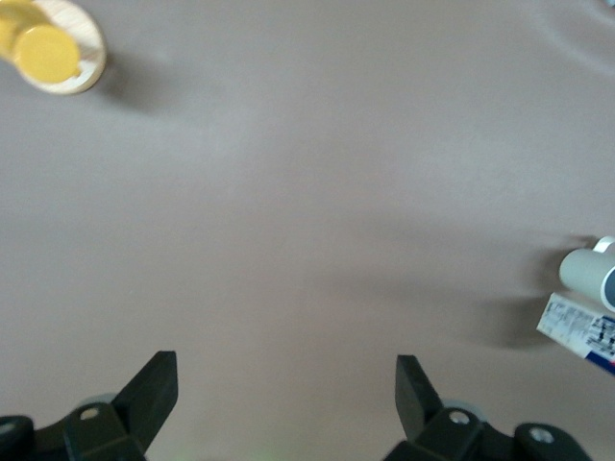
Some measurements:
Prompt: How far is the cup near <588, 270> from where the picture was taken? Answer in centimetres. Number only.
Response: 58.3

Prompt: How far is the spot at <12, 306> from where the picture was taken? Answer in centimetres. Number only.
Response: 61.6

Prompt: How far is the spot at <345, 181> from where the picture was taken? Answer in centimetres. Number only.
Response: 60.5

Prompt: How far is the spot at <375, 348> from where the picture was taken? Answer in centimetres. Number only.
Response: 65.7

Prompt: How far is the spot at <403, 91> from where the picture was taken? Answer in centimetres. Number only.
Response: 58.5

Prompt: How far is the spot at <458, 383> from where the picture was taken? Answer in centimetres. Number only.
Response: 67.6

